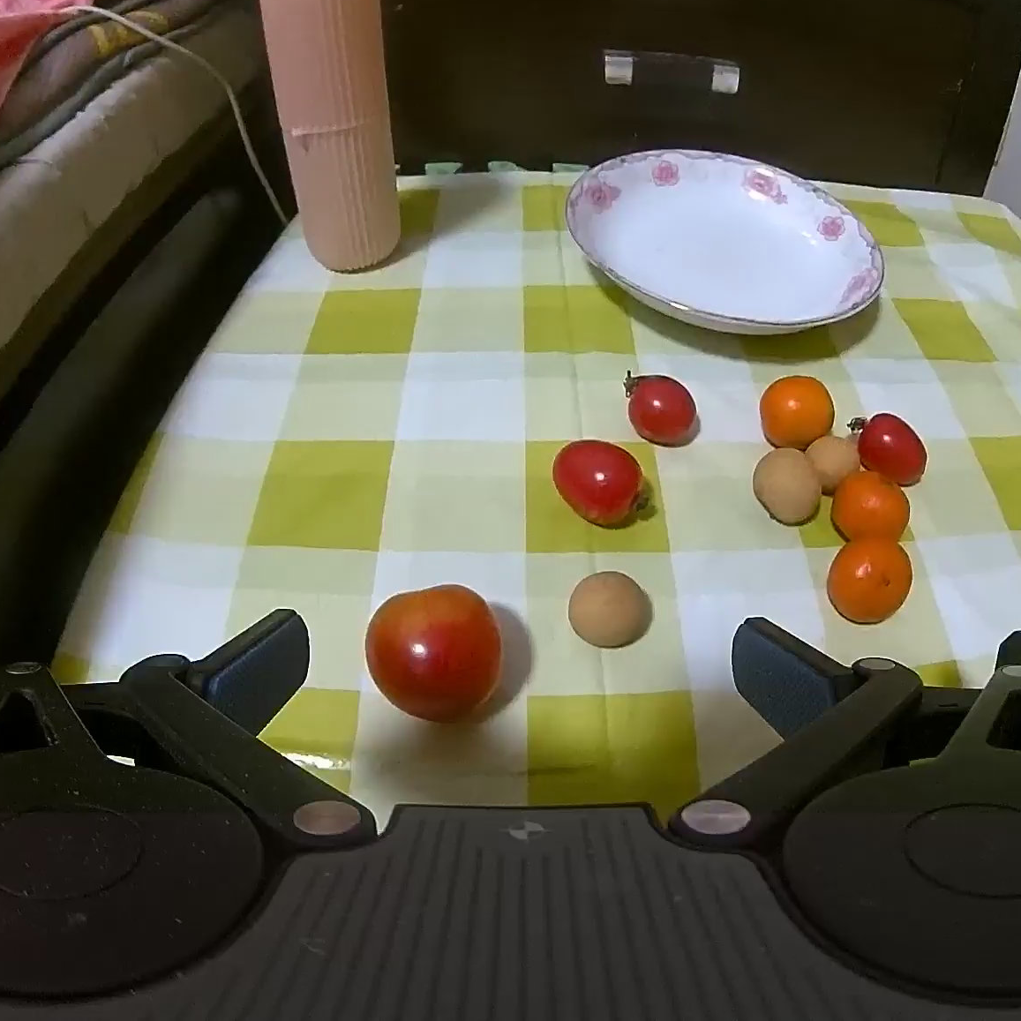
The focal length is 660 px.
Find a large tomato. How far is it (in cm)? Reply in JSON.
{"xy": [433, 651], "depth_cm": 18.4}
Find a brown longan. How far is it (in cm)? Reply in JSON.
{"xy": [610, 608], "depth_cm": 21.5}
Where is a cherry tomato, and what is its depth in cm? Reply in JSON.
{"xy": [892, 448], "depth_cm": 25.9}
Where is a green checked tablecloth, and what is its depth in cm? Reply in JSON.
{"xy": [369, 402], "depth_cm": 29.8}
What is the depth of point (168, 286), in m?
0.315
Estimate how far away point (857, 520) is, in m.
0.236
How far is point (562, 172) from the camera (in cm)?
43.9
